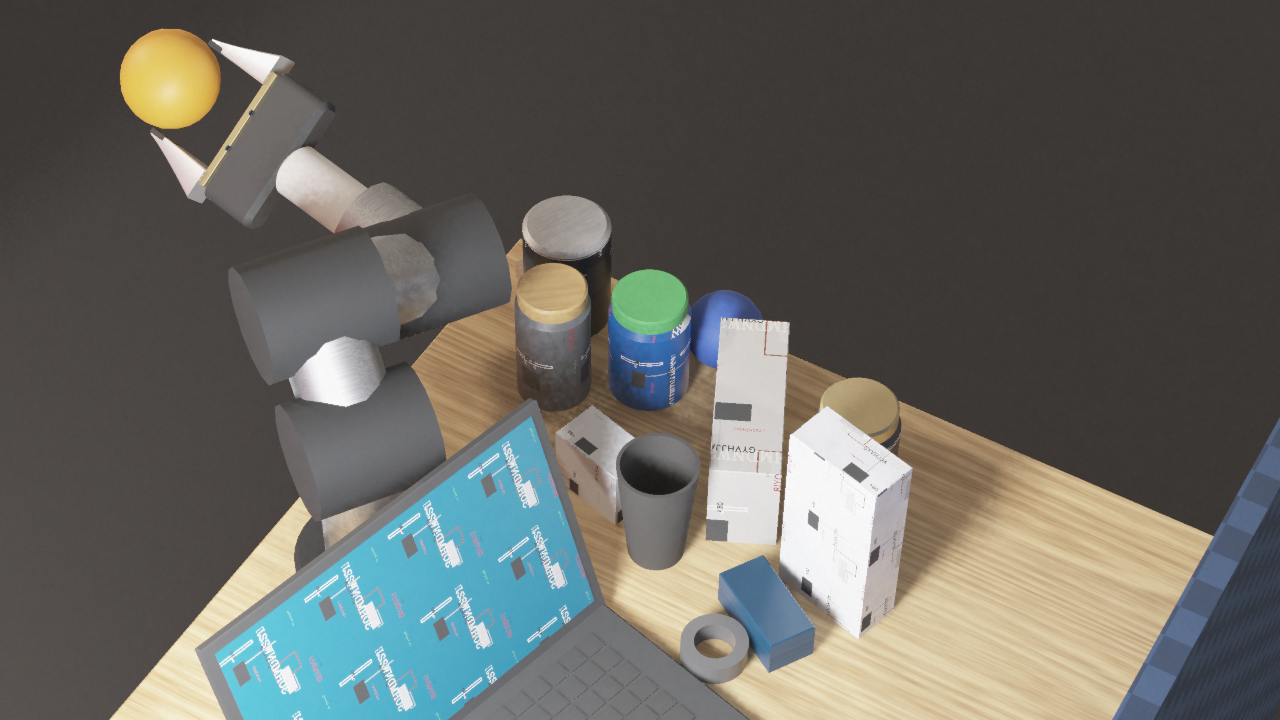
Question: Is the box at (748, 431) further back in the scene than the point at (1184, 315)?
A: Yes
B: No
Answer: B: No

Question: Which has the larger depth value, the point at (387, 236) or the point at (1246, 150)?
A: the point at (1246, 150)
B: the point at (387, 236)
Answer: A: the point at (1246, 150)

Question: Roughly how far is the jar at (649, 340) from the box at (748, 431) in the actual scene?
A: 0.12 meters
B: 0.07 meters
Answer: A: 0.12 meters

Question: Is the jar at (649, 340) farther from the camera than the point at (1206, 394)?
A: Yes
B: No
Answer: B: No

Question: Depth estimate for the point at (886, 678), please.
A: 2.96 meters
B: 2.08 meters
Answer: B: 2.08 meters

